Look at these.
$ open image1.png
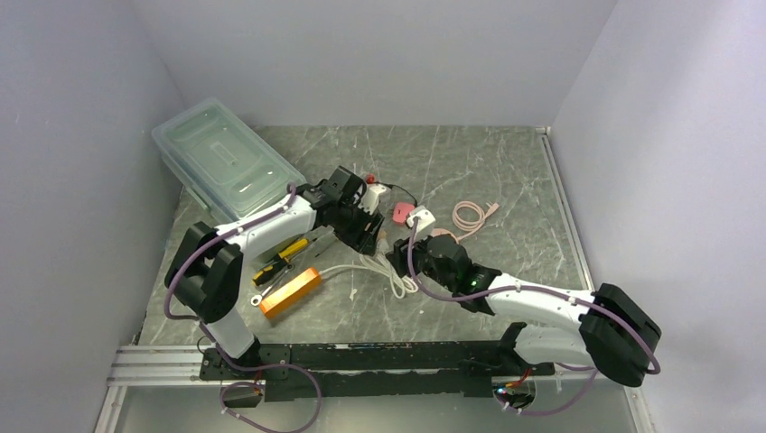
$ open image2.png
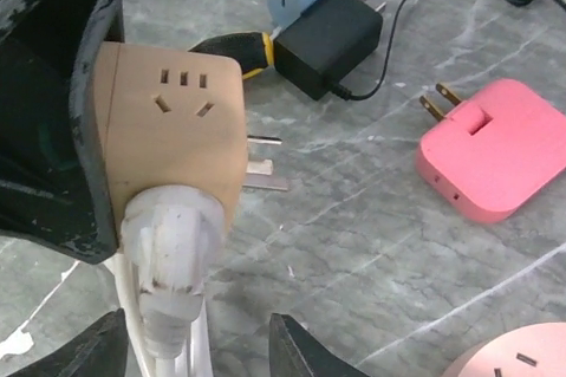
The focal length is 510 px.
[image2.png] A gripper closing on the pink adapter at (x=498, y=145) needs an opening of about 73 mm.
